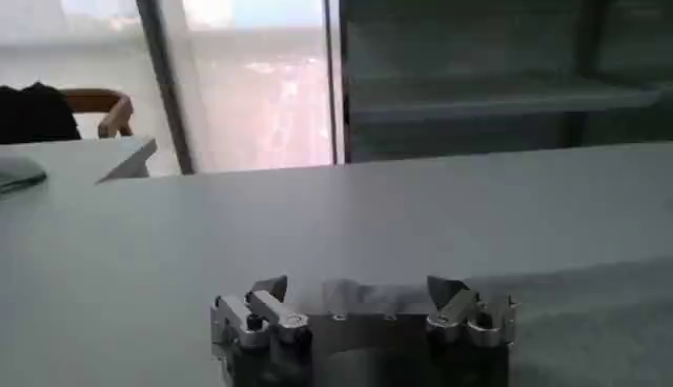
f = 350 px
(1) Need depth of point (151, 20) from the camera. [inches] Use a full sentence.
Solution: The z-distance from the camera to point (151, 20) is 53.3 in.
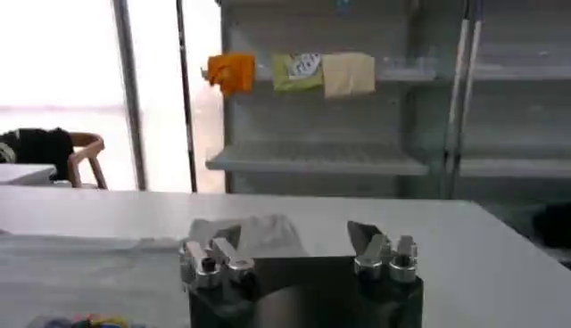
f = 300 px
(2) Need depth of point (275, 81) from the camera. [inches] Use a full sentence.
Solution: The z-distance from the camera to point (275, 81) is 44.3 in.
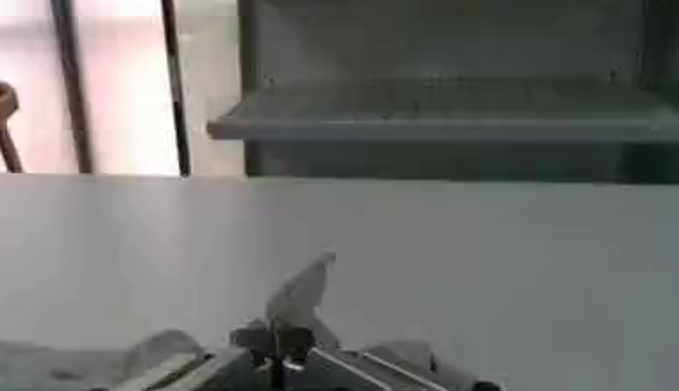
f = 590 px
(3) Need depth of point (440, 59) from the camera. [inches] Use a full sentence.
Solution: The z-distance from the camera to point (440, 59) is 58.2 in.
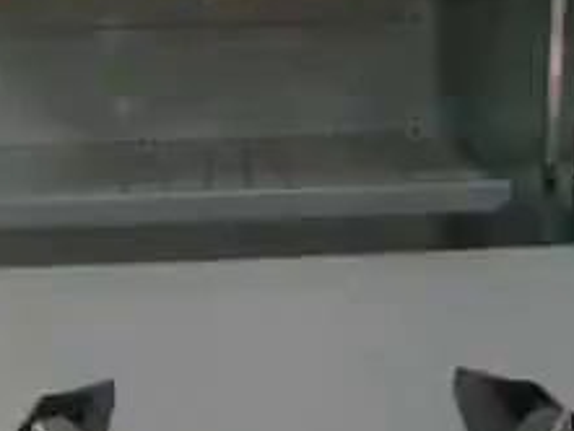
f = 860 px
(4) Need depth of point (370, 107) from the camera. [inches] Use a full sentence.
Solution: The z-distance from the camera to point (370, 107) is 60.6 in.
